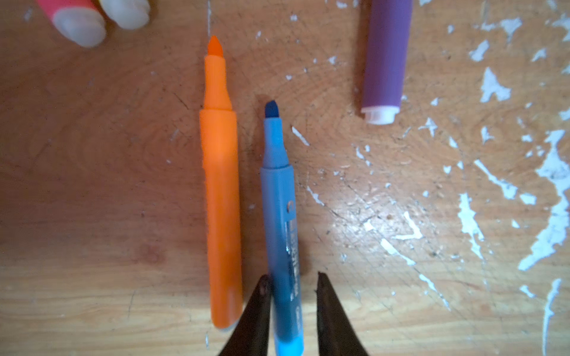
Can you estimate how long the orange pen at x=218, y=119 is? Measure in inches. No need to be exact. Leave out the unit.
5

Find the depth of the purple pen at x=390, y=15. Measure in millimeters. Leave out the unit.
76

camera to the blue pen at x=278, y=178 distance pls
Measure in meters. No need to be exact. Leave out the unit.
0.08

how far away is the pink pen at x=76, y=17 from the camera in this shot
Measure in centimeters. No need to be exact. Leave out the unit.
7

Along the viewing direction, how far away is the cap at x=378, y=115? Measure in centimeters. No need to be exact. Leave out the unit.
8

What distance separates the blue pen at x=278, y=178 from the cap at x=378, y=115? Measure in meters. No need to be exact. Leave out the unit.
0.05

